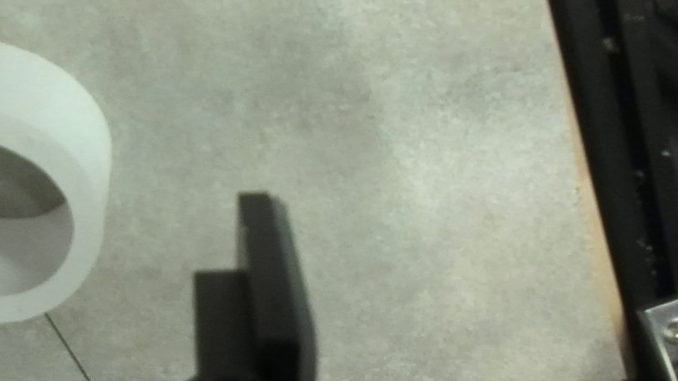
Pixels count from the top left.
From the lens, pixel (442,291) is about 0.30m away.
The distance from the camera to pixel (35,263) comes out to 0.23m.
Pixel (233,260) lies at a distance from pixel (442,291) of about 0.07m.
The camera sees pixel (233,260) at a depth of 0.28m.
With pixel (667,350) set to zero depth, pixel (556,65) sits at -0.04m.
